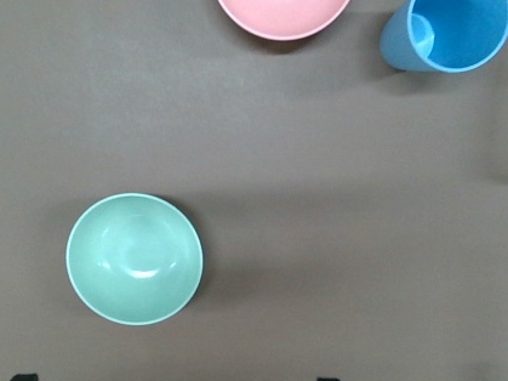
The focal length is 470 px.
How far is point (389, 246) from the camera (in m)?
0.513
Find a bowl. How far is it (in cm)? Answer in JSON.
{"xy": [132, 245], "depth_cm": 51.3}
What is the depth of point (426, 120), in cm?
48.7
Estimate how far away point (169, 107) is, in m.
0.488
